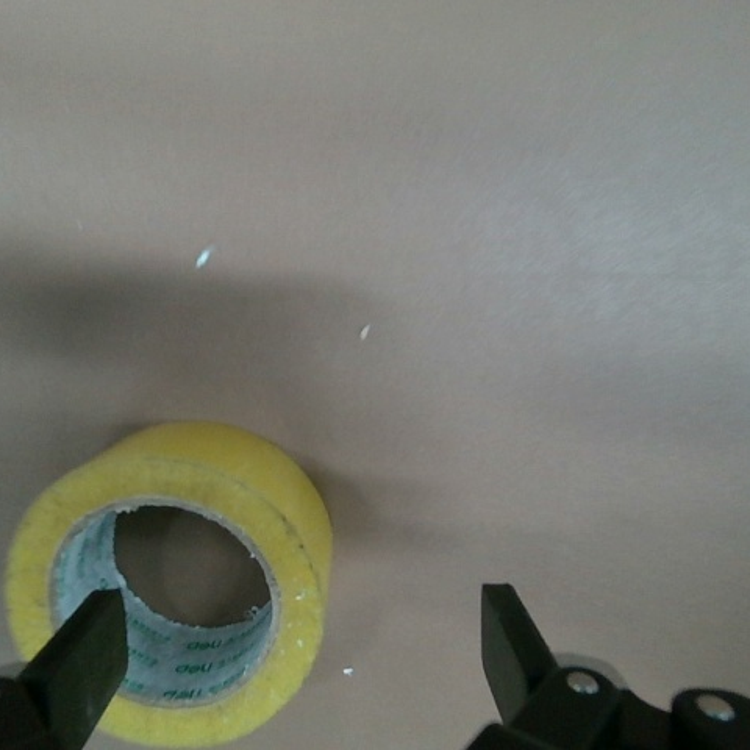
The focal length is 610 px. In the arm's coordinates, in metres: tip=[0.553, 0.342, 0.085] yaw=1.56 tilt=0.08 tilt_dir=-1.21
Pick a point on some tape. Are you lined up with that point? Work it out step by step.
Tape: pixel (200, 686)
Spot straight below the gripper: (322, 527)
Error right in the picture ≈ -0.044 m
Error up in the picture ≈ -0.058 m
Picture right, in the arm's axes = (cos(yaw), sin(yaw)) = (cos(1.56), sin(1.56)) = (0.011, 1.000)
Picture up, in the arm's axes = (-sin(yaw), cos(yaw)) = (-1.000, 0.011)
Move = error right * picture right + error up * picture up = -0.044 * (0.011, 1.000) + (-0.058) * (-1.000, 0.011) = (0.058, -0.045) m
Target = tip + move = (0.553, 0.342) + (0.058, -0.045) = (0.611, 0.297) m
Distance to move = sqrt(0.058^2 + (-0.045)^2) = 0.073 m
Lined up (within 0.02 m)? 0.073 >= 0.02, so no
